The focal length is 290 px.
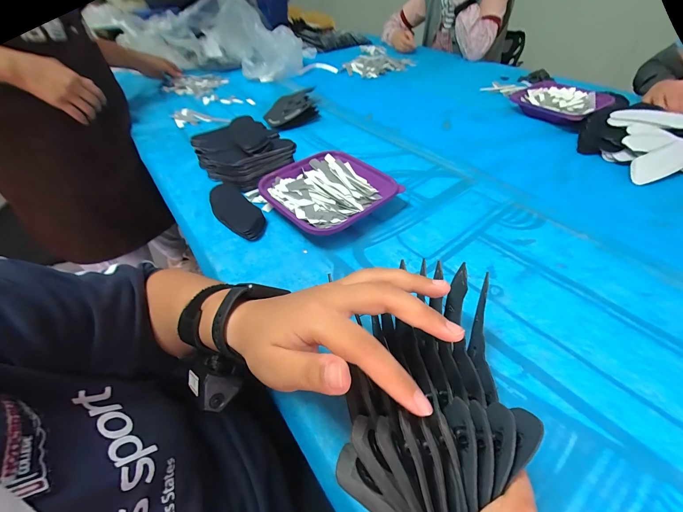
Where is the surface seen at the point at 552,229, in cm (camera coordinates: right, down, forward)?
(33.2, -4.2, 45.7)

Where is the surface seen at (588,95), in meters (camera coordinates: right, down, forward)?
(0.671, -0.438, 0.789)

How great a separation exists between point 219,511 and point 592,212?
643mm

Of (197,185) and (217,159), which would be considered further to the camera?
(197,185)

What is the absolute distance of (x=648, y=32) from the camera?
1.36 m

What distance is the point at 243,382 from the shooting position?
0.26m

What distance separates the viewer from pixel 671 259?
1.346 ft

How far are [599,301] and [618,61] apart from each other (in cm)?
184.6

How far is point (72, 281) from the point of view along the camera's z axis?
24.9cm

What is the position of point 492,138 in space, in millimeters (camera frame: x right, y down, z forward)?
(359, -281, 692)

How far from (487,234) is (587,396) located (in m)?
0.24

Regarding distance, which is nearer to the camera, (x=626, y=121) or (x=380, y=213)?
(x=380, y=213)

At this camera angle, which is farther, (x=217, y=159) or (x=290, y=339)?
(x=217, y=159)

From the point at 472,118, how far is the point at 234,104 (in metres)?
0.68

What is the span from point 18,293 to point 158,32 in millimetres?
1140

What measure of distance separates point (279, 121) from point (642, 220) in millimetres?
745

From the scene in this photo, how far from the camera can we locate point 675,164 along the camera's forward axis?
1.772 feet

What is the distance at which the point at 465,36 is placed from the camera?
1.21 metres

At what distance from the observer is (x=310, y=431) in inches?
10.56

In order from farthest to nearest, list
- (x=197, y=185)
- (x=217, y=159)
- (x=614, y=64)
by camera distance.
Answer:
(x=614, y=64) → (x=197, y=185) → (x=217, y=159)

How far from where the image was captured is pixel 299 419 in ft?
0.91

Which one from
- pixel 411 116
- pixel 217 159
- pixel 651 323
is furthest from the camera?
pixel 411 116

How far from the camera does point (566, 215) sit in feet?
1.57
